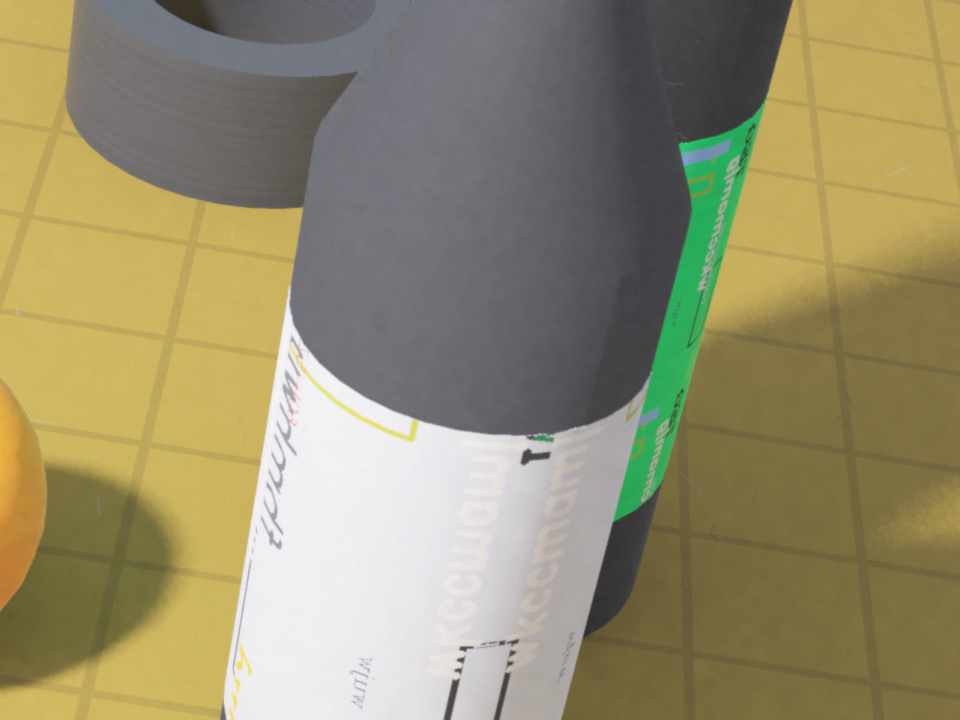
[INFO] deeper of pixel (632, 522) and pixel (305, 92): pixel (305, 92)
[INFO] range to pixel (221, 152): 85 centimeters
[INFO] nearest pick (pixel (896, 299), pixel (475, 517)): pixel (475, 517)
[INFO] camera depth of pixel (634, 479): 70 centimeters
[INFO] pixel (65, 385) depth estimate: 77 centimeters
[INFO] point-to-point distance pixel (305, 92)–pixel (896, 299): 20 centimeters
